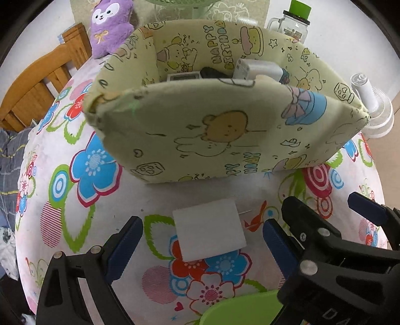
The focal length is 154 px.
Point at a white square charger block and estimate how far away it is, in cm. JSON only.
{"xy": [209, 230], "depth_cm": 10.0}
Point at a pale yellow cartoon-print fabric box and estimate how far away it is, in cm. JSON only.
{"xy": [225, 140], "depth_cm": 7.4}
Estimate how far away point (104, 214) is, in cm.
12.3
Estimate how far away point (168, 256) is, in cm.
11.3
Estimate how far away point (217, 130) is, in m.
0.07
